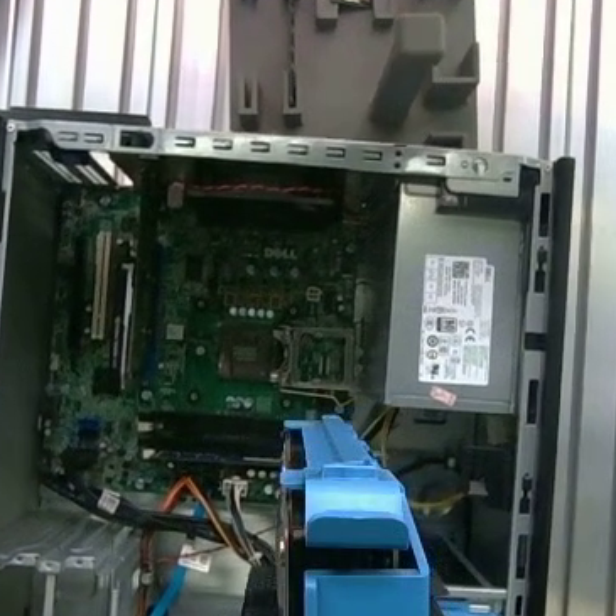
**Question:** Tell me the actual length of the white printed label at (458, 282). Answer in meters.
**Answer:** approximately 0.078 meters

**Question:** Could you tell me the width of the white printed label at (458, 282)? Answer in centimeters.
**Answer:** approximately 4.2 centimeters

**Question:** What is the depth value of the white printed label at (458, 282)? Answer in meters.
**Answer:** approximately 0.407 meters

